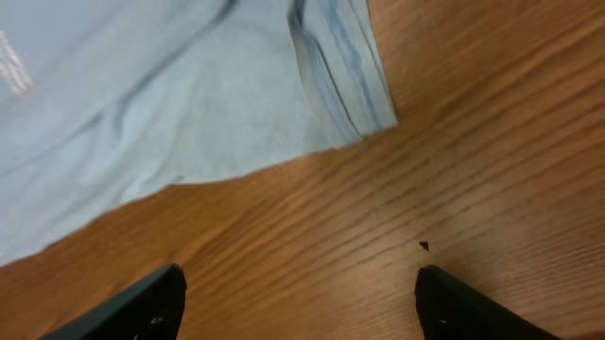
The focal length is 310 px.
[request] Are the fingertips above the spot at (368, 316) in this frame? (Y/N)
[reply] Y.
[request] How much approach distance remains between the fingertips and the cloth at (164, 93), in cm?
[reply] Around 13.9 centimeters to go.
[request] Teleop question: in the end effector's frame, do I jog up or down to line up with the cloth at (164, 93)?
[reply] Go up.
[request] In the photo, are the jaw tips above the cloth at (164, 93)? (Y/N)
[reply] N.
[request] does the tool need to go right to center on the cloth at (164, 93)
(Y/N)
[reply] N
